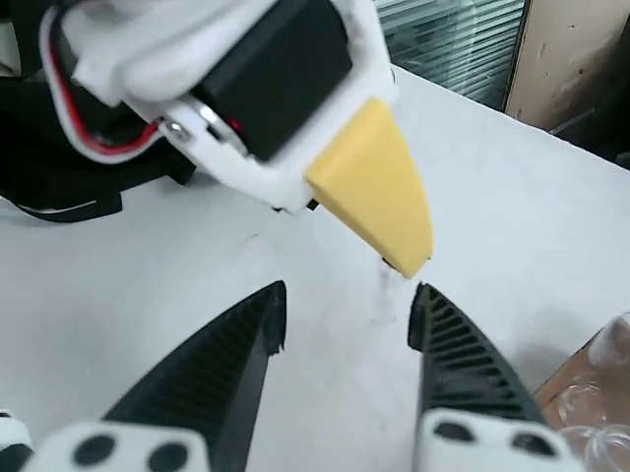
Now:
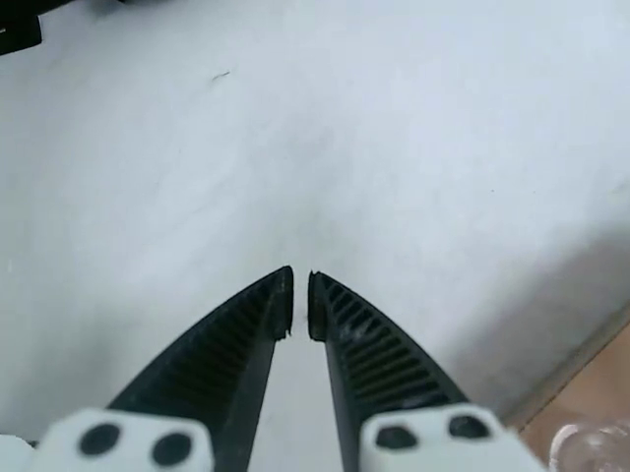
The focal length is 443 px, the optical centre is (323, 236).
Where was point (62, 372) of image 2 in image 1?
hidden
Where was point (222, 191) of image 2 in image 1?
hidden
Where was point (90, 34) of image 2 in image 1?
[157, 206]
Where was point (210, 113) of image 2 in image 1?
[242, 263]
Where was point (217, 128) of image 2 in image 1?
[247, 274]
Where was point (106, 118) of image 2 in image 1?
[167, 266]
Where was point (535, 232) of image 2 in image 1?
hidden
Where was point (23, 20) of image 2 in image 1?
[109, 195]
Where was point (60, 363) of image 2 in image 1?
hidden
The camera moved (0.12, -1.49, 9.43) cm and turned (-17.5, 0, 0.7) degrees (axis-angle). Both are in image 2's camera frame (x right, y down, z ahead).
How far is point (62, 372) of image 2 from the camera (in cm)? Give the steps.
Same point in image 1: hidden, so can't triangulate
Estimated depth: about 20.9 cm
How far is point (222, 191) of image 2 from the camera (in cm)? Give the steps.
Same point in image 1: hidden, so can't triangulate
Estimated depth: about 25.2 cm
